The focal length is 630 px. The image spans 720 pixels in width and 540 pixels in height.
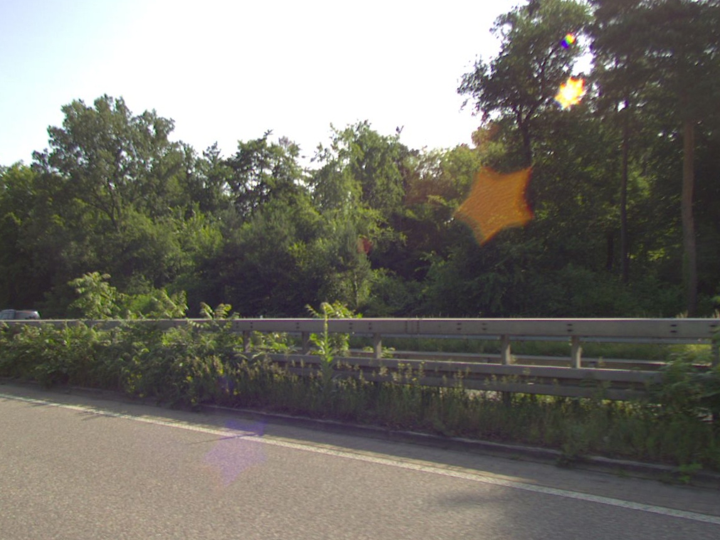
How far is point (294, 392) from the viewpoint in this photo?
8.47 meters

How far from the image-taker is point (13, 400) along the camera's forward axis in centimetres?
1035

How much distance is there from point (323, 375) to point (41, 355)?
7.06m

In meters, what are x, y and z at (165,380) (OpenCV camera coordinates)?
(-3.24, 1.79, 10.07)

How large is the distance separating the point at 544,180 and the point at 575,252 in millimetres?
4058

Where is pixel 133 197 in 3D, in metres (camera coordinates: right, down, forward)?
(-23.21, -7.32, 62.41)

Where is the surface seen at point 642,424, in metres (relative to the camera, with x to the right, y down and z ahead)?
(2.63, 1.41, 6.13)

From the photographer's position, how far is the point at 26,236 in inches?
2273

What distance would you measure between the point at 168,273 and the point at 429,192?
27703 mm

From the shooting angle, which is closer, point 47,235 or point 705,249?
point 705,249

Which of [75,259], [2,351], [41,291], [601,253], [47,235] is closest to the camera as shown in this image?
[2,351]

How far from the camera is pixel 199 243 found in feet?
154

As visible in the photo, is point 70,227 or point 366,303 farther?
point 70,227

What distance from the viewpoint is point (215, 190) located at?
6936 cm

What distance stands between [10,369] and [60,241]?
49.9 meters

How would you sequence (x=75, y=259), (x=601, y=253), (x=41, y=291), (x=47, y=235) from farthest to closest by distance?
(x=41, y=291)
(x=47, y=235)
(x=75, y=259)
(x=601, y=253)

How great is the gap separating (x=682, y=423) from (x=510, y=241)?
3208 centimetres

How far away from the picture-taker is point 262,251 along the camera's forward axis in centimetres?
4248

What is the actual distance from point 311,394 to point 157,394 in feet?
9.97

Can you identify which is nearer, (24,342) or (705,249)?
(24,342)

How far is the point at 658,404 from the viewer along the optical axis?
6292 mm

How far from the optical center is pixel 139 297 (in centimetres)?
5568

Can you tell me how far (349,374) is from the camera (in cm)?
852
